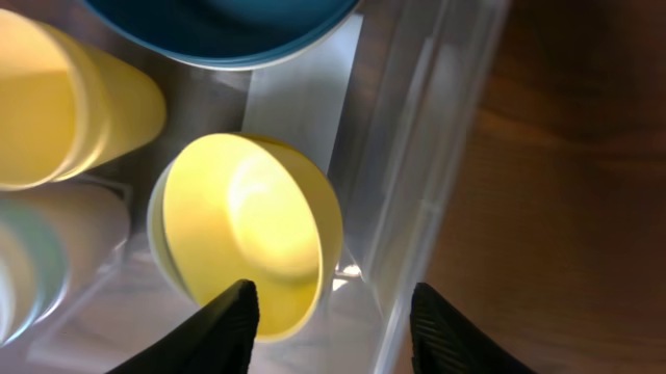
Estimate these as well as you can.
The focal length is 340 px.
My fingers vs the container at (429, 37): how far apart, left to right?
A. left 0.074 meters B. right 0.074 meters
B
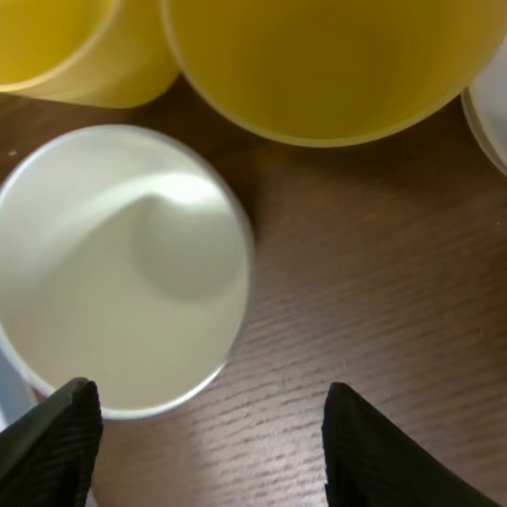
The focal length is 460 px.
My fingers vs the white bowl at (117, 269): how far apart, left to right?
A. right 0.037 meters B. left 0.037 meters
B
